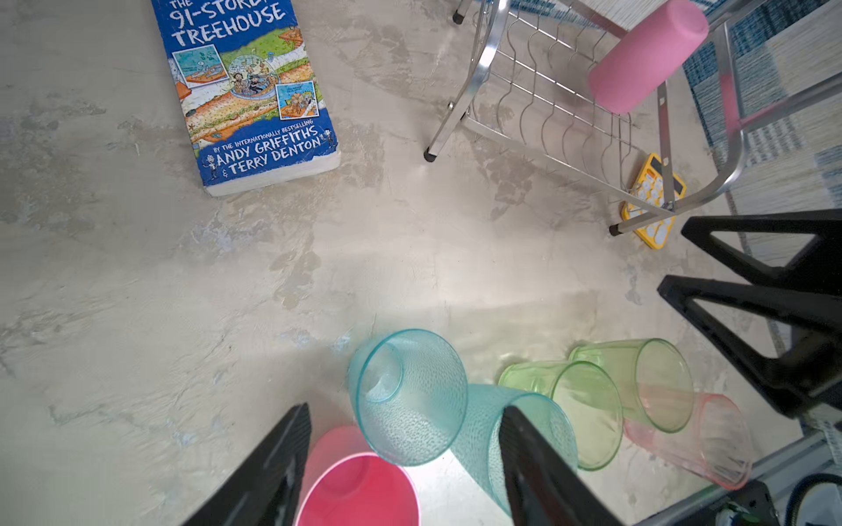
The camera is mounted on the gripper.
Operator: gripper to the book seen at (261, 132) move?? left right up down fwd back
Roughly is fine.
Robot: 0.13 m left, 0.06 m up, 0.25 m forward
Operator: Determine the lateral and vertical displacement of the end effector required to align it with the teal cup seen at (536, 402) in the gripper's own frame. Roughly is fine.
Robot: 0.11 m right, 0.11 m down
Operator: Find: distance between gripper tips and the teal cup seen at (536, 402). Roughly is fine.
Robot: about 0.18 m
